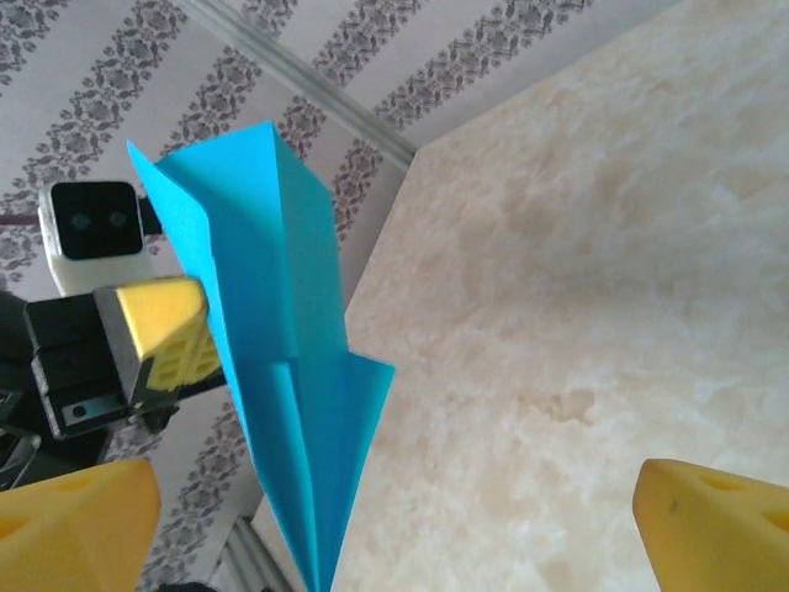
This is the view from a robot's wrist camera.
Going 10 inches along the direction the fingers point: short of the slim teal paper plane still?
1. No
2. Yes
1.

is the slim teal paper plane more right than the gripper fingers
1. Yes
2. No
2.

